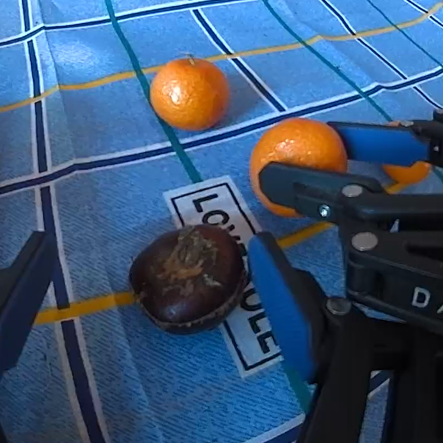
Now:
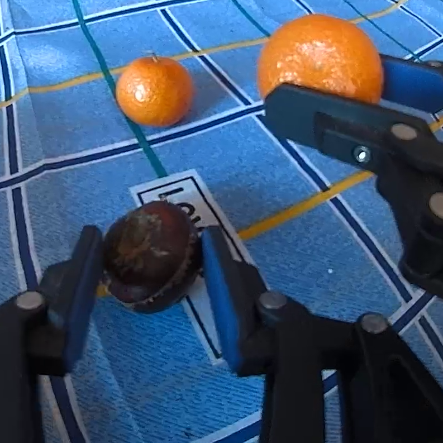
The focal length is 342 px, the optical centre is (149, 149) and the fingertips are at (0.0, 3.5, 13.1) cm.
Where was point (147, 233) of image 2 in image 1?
[200, 257]
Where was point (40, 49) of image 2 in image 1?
[71, 45]
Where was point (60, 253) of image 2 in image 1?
[91, 258]
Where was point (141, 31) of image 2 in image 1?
[174, 31]
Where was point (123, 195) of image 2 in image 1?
[156, 200]
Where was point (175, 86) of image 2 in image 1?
[213, 89]
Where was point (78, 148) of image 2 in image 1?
[110, 149]
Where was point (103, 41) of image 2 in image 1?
[135, 39]
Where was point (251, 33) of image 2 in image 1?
[284, 39]
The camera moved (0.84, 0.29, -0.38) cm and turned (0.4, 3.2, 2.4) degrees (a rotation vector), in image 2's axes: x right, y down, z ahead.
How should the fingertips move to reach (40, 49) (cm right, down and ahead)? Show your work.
In image 1: (71, 45)
Lens distortion: too large to triangulate
Depth ≈ 26.3 cm
Right of the camera ≈ -9.0 cm
Down from the camera ≈ -8.2 cm
From the fingertips = (right, down, depth) − fingertips = (-9.0, -8.2, 26.3) − (0.0, 3.5, 13.1) = (-9.0, -11.7, 13.2) cm
Between the fingers? no
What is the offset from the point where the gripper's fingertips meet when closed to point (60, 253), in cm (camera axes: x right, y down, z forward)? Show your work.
In image 1: (91, 258)
Lens distortion: too large to triangulate
Depth ≈ 14.6 cm
Right of the camera ≈ -4.0 cm
Down from the camera ≈ 4.7 cm
From the fingertips = (right, down, depth) − fingertips = (-4.0, 4.7, 14.6) − (0.0, 3.5, 13.1) = (-4.0, 1.2, 1.5) cm
Between the fingers? maybe
